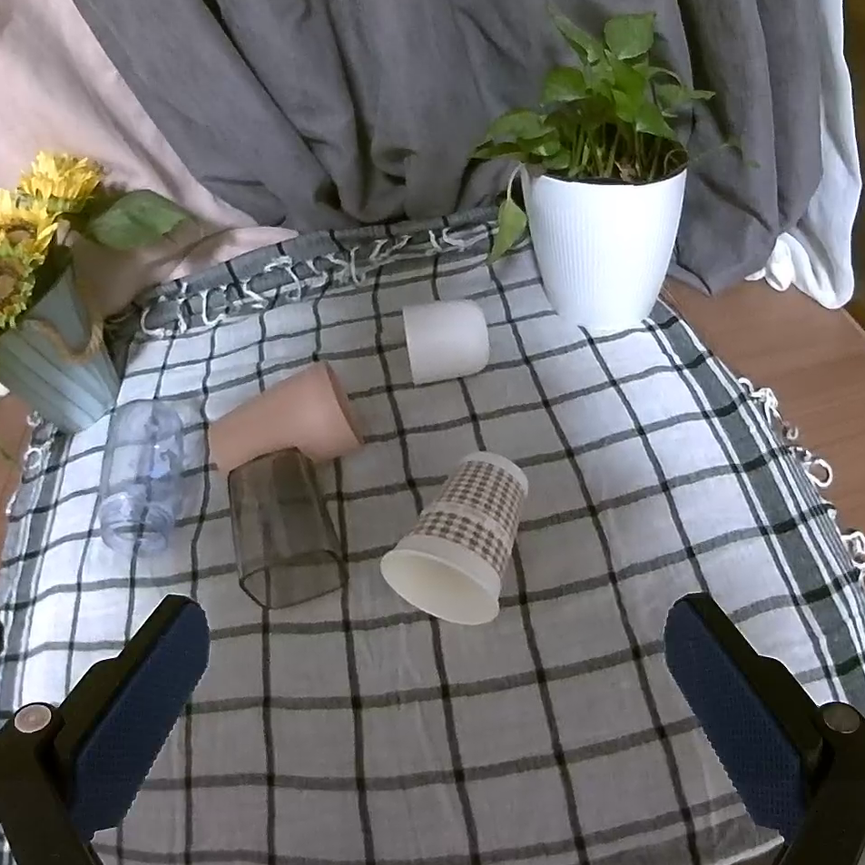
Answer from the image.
To be horizontally centred in the photo, the pink cup near <288, 426> would need to move right.
toward the sunflower vase near <52, 360>, the camera-relative depth direction for the checked cloth near <428, 742>: farther
The horizontal direction the white potted plant near <605, 242> must move in the image to reach the checked cloth near <428, 742> is left.
Compared with the pink cup near <288, 426>, the checked paper cup near <460, 537> sits to the right in the photo.
The white cup near <447, 339>, compared to the pink cup near <288, 426>, appears on the right side in the image.
